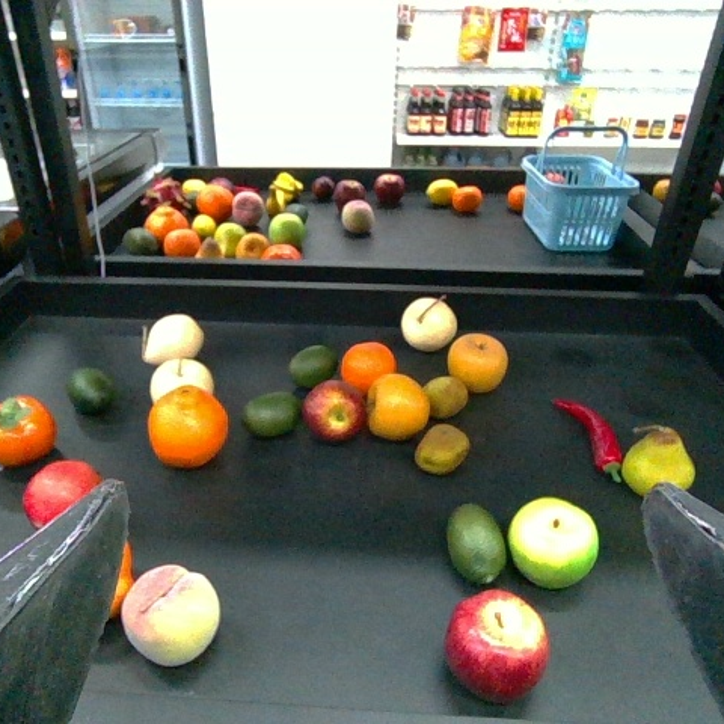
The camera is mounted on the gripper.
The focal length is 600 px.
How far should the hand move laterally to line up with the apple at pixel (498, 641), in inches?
4.8in right.
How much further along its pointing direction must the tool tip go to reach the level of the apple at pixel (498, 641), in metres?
0.224m.
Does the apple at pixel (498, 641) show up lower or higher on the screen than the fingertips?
Lower.
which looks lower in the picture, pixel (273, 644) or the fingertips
Pixel (273, 644).
